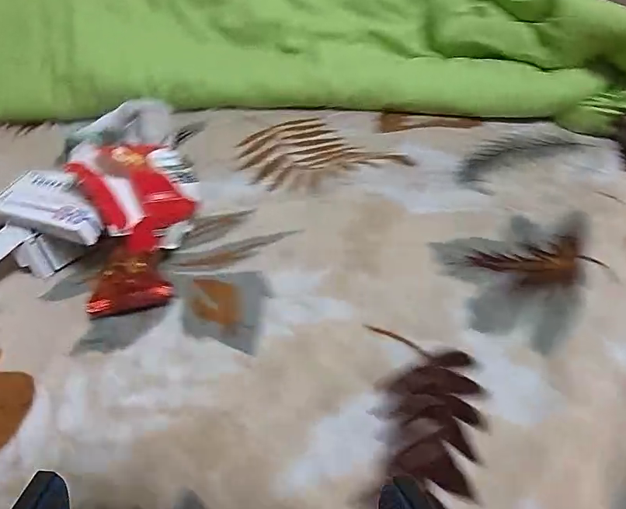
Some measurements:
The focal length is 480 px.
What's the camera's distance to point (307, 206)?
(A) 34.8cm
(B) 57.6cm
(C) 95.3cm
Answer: A
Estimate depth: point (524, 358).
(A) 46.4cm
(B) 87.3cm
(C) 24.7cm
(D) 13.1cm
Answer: C
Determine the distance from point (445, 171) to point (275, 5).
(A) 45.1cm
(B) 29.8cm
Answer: B
